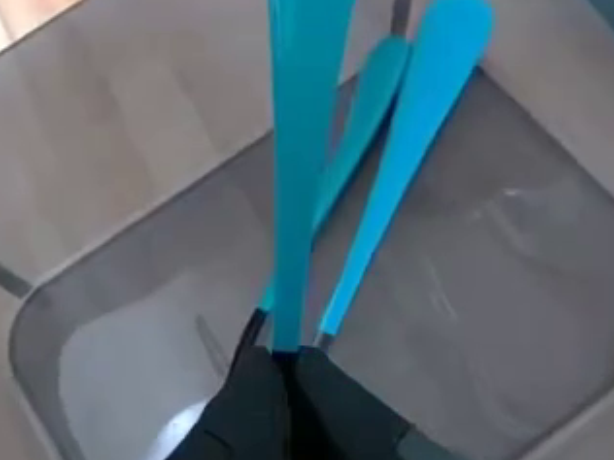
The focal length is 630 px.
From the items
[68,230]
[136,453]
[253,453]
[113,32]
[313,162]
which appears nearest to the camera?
[253,453]

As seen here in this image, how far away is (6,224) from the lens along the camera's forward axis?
19.5 cm

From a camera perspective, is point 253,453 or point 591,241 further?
point 591,241

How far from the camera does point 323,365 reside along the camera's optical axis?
0.097 metres

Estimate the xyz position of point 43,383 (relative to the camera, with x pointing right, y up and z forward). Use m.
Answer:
(-0.078, -0.045, 0.177)

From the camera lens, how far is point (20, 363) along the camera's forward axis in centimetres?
17.9

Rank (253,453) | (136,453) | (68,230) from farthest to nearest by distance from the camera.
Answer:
(68,230), (136,453), (253,453)

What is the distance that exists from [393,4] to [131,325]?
0.451ft

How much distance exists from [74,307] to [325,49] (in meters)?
0.136

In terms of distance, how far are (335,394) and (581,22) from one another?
0.178 meters

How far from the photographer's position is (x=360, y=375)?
0.176 meters

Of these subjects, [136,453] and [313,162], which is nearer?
[313,162]

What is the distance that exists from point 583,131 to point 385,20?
0.072 metres

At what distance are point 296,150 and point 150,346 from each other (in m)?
0.114

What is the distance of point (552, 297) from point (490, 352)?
2.4 centimetres

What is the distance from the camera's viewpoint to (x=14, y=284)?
0.617 ft

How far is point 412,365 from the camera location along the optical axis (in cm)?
17.7

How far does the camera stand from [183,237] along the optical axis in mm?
192

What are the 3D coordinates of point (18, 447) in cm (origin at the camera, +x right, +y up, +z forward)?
(-8.4, -6.3, 17.1)

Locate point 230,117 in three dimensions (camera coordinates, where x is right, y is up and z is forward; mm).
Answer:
(-26, 37, 208)

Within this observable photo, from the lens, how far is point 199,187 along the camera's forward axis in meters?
0.198

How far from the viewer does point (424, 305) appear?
7.20 inches

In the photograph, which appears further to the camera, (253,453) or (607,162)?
(607,162)
